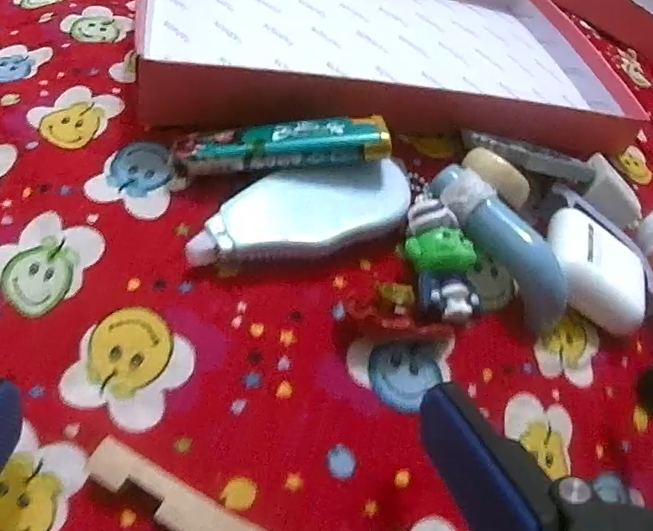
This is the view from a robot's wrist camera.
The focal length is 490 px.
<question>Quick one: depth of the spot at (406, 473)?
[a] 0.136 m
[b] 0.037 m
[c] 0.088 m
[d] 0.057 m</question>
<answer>[a] 0.136 m</answer>
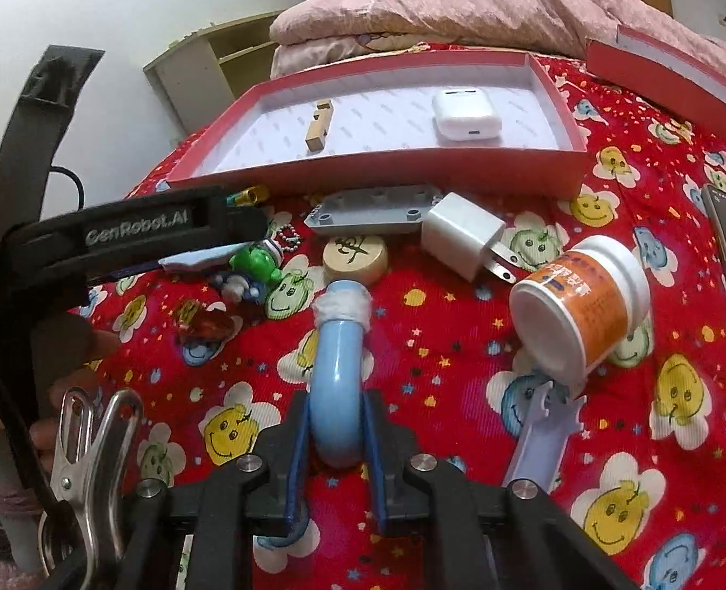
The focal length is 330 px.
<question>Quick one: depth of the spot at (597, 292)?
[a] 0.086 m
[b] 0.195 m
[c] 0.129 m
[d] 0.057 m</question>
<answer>[a] 0.086 m</answer>
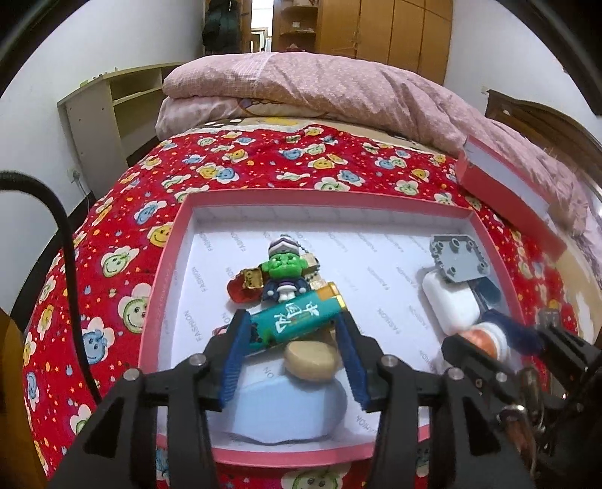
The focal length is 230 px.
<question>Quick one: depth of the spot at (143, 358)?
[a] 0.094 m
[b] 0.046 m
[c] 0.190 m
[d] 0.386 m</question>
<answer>[a] 0.094 m</answer>
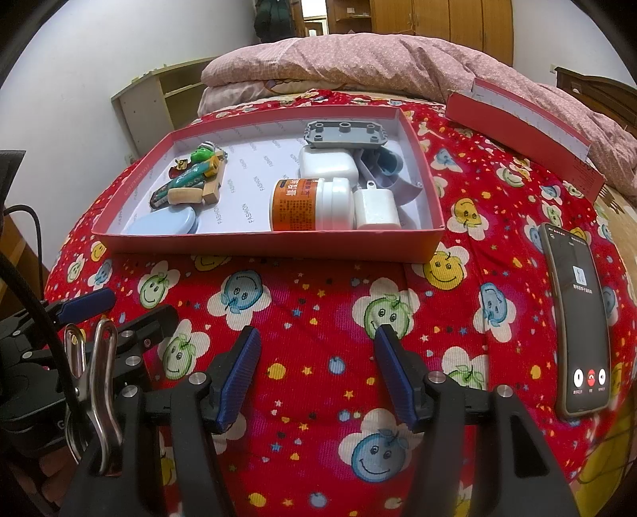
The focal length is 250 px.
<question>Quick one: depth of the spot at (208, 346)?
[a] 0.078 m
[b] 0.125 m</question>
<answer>[b] 0.125 m</answer>
